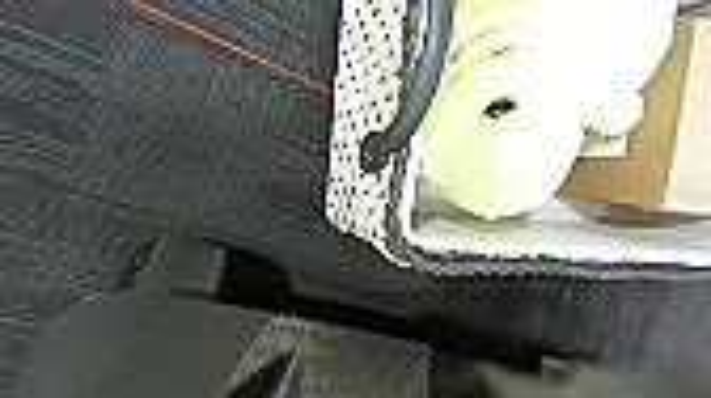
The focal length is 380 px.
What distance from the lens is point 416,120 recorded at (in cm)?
20.9

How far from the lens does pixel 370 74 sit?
0.999 feet

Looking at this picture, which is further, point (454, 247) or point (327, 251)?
point (327, 251)

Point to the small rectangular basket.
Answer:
(366, 129)

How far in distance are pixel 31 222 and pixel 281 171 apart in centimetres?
21.9

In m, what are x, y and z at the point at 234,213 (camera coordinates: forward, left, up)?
(0.375, 0.114, -0.004)

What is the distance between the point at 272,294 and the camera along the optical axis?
39.8 centimetres

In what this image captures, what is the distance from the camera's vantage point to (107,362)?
0.16m

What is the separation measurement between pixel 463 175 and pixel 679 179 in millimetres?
263

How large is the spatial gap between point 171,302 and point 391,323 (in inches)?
11.50

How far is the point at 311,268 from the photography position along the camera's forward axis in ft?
1.34

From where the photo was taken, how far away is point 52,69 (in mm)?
316

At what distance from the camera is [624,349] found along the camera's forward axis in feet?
1.89

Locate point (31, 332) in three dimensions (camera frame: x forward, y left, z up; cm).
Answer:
(33.4, 28.2, -10.9)

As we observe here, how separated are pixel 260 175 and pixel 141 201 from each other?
0.11m

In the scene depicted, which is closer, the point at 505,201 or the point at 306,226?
the point at 505,201

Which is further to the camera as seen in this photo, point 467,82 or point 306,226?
point 306,226

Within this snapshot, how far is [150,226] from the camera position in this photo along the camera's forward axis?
13.87 inches
